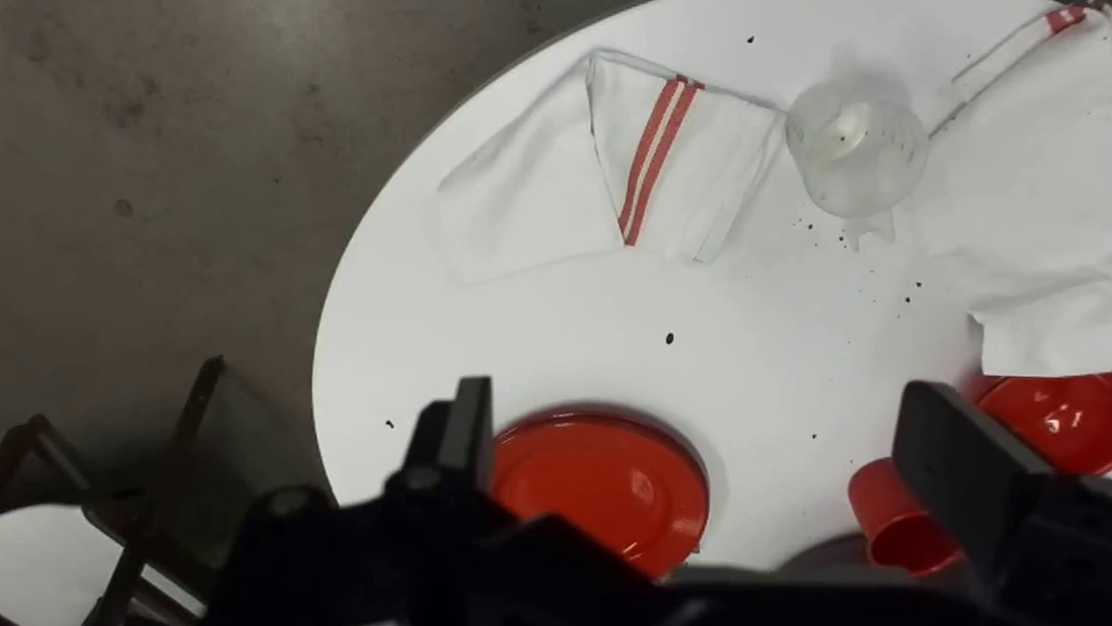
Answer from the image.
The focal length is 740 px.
(1) Quick one: is the bulkier white cloth at (626, 166) under 0.11 metres wide?
Solution: No.
(2) What's the camera's distance to the bulkier white cloth at (626, 166), in metres?
Solution: 0.593 metres.
(3) What is the true length of the bulkier white cloth at (626, 166), not its size in pixels, in metres?
Solution: 0.265 metres.
(4) distance camera the red cup at (909, 543)
[metres]
Solution: 0.722 metres.
